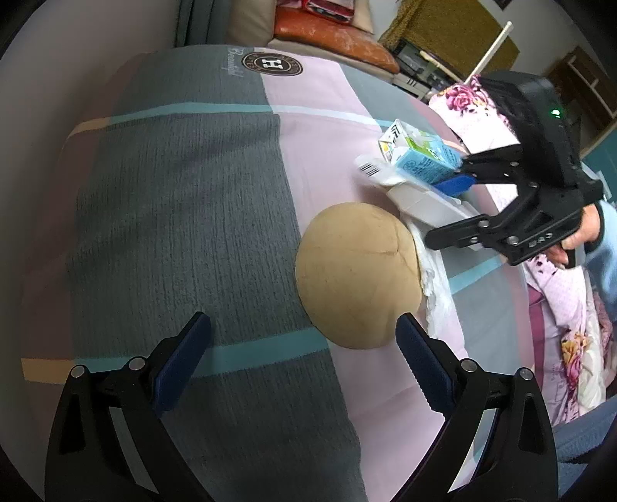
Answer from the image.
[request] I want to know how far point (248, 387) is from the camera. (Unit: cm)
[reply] about 11.1 centimetres
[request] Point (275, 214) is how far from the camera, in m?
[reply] about 0.158 metres
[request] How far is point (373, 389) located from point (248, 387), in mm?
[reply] about 80 millimetres
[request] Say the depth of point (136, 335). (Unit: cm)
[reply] about 10.1 centimetres
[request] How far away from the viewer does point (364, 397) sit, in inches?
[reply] about 5.0 inches
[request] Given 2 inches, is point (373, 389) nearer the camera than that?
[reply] nope
